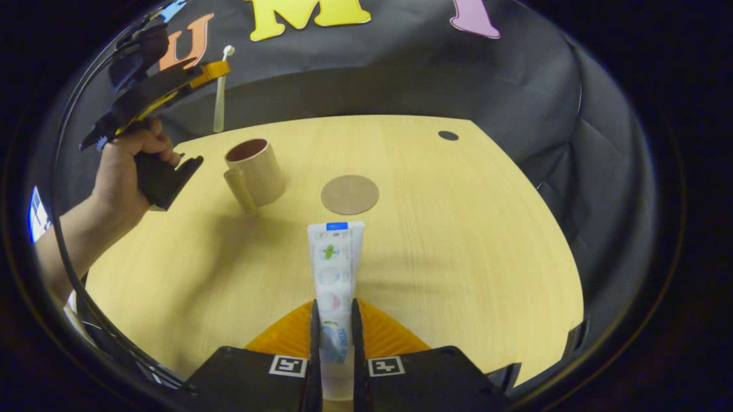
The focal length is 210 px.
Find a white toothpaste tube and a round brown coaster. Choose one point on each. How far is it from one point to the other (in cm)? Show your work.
White toothpaste tube: at (335, 238), depth: about 14.8 cm
Round brown coaster: at (349, 192), depth: about 33.3 cm
Gap across the image: about 5.8 cm
Depth gap = 33.3 - 14.8 = 18.5 cm
Straight-line distance = sqrt(gap across the image^2 + depth gap^2) = sqrt(5.8^2 + 18.5^2) = 19.4 cm
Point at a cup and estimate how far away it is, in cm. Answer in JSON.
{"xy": [253, 175], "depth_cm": 28.4}
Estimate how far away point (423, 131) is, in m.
0.462
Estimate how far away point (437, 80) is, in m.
0.423
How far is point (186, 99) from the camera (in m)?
0.477
